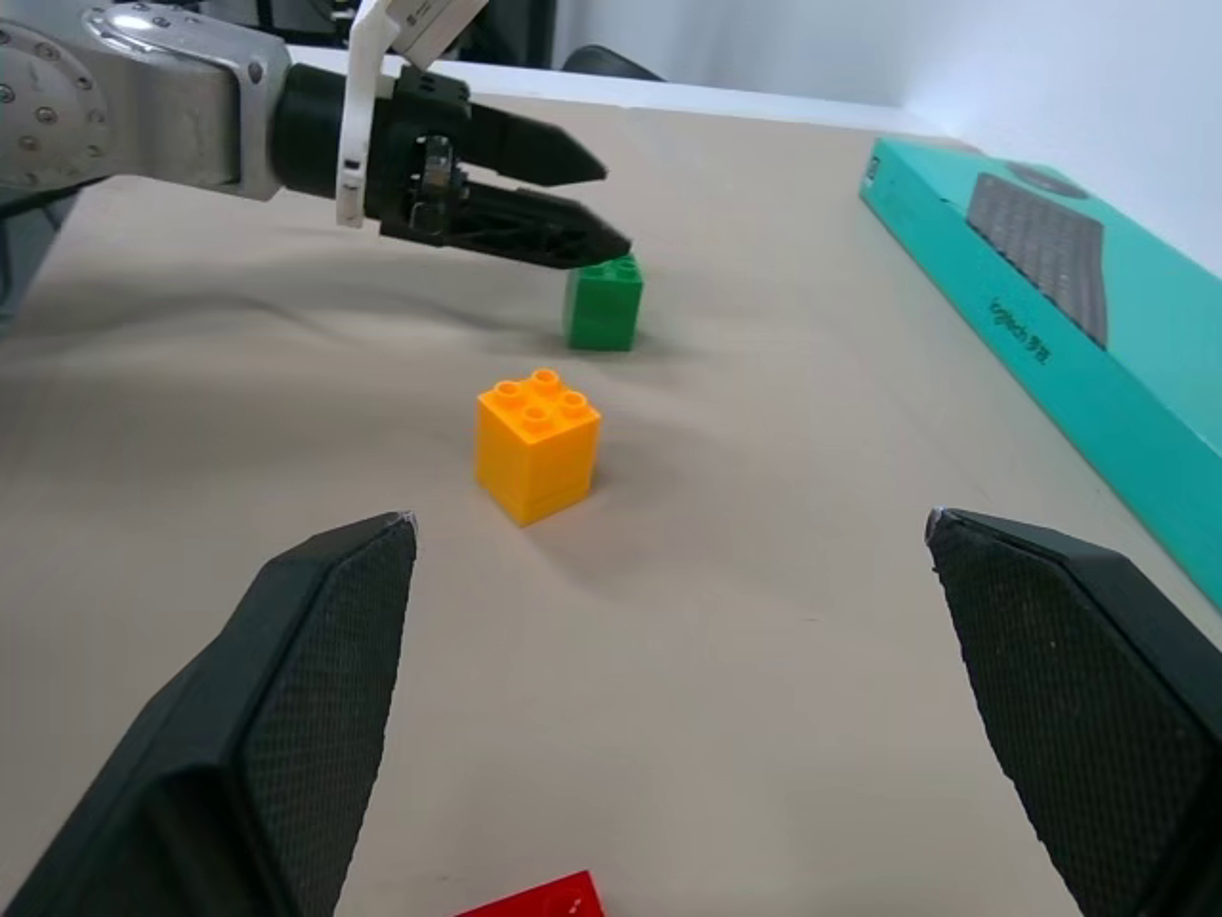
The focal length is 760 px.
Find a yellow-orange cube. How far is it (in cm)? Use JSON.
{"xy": [537, 428], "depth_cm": 23.9}
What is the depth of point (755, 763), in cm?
19.9
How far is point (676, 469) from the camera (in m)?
0.293
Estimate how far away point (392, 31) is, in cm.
25.4
